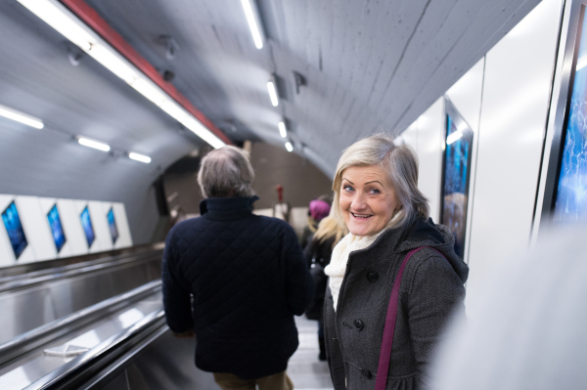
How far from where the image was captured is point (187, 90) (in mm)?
7520

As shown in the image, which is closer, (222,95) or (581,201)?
(581,201)

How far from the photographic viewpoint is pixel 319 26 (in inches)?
128

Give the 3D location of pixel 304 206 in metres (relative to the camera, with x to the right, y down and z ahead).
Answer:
(0.47, 0.49, 13.17)

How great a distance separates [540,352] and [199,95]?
841 centimetres

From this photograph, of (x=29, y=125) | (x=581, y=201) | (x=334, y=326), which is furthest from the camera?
(x=29, y=125)

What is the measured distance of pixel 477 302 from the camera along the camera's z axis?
306mm

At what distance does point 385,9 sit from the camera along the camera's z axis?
7.80 feet

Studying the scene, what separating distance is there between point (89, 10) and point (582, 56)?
474cm

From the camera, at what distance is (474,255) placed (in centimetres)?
185

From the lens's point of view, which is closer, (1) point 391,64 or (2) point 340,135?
(1) point 391,64

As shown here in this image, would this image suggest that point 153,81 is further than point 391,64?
Yes

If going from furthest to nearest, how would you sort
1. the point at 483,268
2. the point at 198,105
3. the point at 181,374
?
1. the point at 198,105
2. the point at 181,374
3. the point at 483,268

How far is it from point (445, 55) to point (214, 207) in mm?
1987

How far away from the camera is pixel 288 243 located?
1.87 metres

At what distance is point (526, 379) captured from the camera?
27 cm

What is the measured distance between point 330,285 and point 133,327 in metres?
1.87

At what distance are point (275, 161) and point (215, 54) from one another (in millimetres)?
8010

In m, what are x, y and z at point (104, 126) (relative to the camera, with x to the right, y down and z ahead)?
(-4.48, -1.62, 7.41)

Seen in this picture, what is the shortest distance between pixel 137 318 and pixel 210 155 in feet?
7.15

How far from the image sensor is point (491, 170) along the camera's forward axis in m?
1.67

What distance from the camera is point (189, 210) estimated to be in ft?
43.5

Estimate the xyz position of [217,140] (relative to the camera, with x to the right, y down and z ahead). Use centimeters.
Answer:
(-234, -169, 967)
